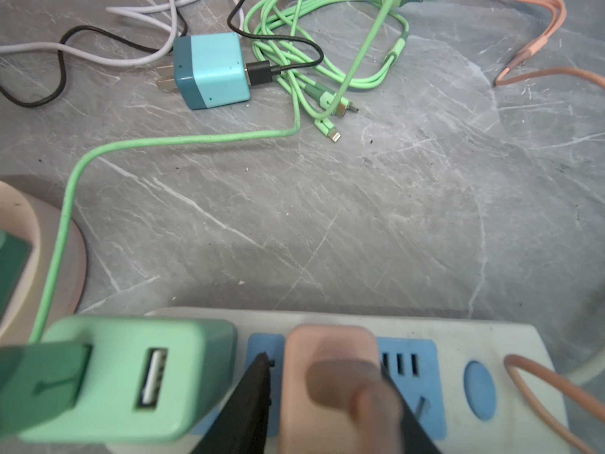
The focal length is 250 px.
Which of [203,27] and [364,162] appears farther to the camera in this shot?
[203,27]

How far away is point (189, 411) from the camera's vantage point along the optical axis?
0.211ft

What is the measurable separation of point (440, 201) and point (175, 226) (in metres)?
0.17

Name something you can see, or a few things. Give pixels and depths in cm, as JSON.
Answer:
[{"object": "pink plug", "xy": [334, 341], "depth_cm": 8.1}, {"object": "white power strip", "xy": [519, 341], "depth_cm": 11.2}]

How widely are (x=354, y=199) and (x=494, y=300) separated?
0.326ft

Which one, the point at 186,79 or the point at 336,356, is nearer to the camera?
the point at 336,356

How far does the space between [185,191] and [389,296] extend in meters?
0.14

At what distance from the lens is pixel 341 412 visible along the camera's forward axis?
2.82 inches

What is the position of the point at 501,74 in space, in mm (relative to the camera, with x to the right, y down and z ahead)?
(171, -122, 205)

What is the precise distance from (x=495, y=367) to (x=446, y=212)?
0.290ft

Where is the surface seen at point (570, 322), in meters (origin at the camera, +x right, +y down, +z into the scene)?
(0.156, 0.052, 0.142)

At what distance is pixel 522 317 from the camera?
0.469ft

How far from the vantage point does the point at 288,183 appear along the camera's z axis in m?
0.17

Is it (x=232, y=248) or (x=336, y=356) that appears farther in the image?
(x=232, y=248)

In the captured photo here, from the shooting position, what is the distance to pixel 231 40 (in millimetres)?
174

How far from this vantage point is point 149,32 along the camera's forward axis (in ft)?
0.70

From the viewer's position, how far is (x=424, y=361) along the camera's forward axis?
0.337 feet

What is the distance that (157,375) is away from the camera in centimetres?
6.6
